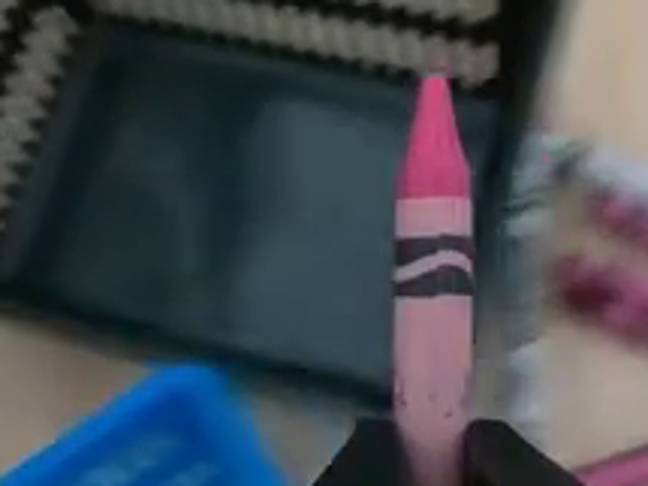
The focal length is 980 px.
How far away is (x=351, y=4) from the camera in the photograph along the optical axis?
0.251m

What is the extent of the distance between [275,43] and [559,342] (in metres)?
0.113

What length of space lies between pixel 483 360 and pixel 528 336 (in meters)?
0.013

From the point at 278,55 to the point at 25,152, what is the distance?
0.077 metres

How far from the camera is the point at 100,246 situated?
273 mm

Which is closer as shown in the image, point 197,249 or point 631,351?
point 631,351

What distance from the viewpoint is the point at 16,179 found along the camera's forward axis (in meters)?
0.279

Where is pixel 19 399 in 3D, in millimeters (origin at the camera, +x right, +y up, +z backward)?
(-82, -42, -263)

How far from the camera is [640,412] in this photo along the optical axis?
0.758 feet

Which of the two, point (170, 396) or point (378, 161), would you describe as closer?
point (170, 396)

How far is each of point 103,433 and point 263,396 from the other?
0.204ft

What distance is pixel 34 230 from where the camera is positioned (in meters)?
0.279

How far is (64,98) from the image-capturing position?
0.289 m

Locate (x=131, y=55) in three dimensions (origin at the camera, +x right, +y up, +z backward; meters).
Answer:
(-0.057, 0.055, -0.293)

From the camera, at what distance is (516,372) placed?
23.5 cm

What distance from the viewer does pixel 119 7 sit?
0.286 m

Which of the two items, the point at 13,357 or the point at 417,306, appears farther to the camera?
the point at 13,357

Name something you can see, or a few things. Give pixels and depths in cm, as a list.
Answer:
- pink crayon (429, 300): 9.9 cm
